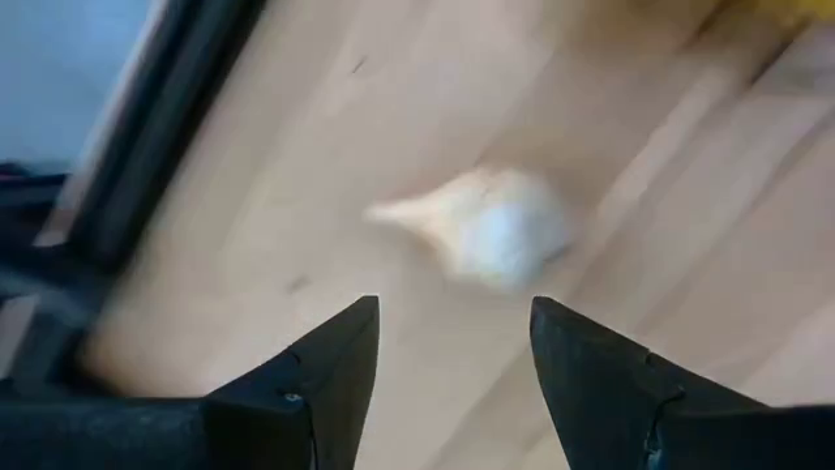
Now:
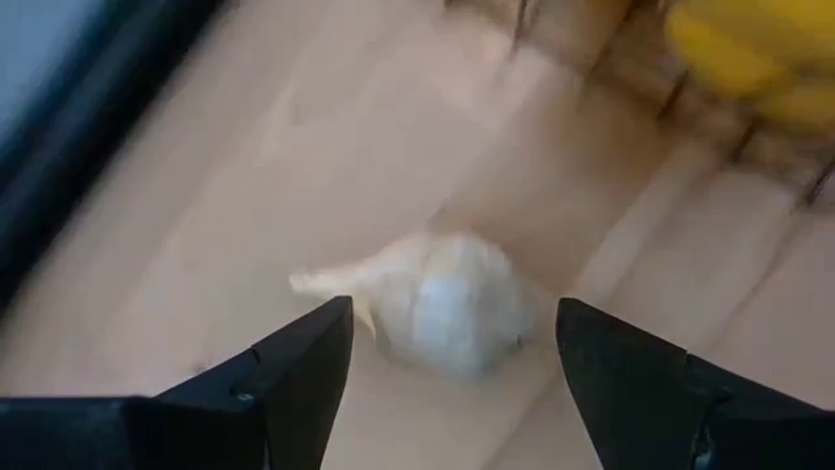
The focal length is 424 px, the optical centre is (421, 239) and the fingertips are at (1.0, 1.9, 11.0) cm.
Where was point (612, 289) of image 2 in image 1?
[636, 202]
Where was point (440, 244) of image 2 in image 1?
[492, 184]
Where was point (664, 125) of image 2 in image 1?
[699, 39]
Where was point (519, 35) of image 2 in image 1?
out of view
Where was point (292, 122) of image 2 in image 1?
[354, 76]
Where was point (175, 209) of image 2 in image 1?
[265, 155]
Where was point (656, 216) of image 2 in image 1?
[681, 134]
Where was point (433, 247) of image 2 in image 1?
[487, 186]
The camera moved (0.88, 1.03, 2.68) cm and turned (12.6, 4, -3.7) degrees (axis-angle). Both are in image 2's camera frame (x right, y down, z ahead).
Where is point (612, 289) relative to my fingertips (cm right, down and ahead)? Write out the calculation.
Same point in image 1: (636, 202)
Lens distortion: small
Without the rotation = (636, 202) rotated by (-12.6, -4, 3.7) degrees = (600, 308)
Parallax in y = 308 - 289 = 19 px
Pixels from centre = 308 - 239 = 69 px
Depth = (focal length × move down - pixels from centre × move ahead) / parallax = (424 × 1.03 - 69 × 2.68) / 19 = (436.72 - 184.92) / 19 = 251.8 / 19 = 13.3 cm
Right of the camera = (x - centre x) × depth / focal length = (612 - 421) × 13.3 / 424 = 6.0 cm
Down from the camera = (y - centre y) × depth / focal length = (289 - 239) × 13.3 / 424 = 1.6 cm
From the fingertips = (right, down, depth) - fingertips = (6.0, 1.6, 13.3) - (1.0, 1.9, 11.0) = (5.0, -0.3, 2.3) cm
Is that point where the fingertips would close? no
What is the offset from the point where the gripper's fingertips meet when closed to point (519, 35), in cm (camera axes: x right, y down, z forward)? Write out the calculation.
Same point in image 1: out of view, so can't triangulate
Depth ≈ 13.5 cm
Right of the camera = (x - centre x) × depth / focal length = (519 - 421) × 13.5 / 424 = 3.1 cm
Down from the camera = (y - centre y) × depth / focal length = (35 - 239) × 13.5 / 424 = -6.5 cm
From the fingertips = (right, down, depth) - fingertips = (3.1, -6.5, 13.5) - (1.0, 1.9, 11.0) = (2.1, -8.4, 2.5) cm
Is that point where the fingertips would close? no
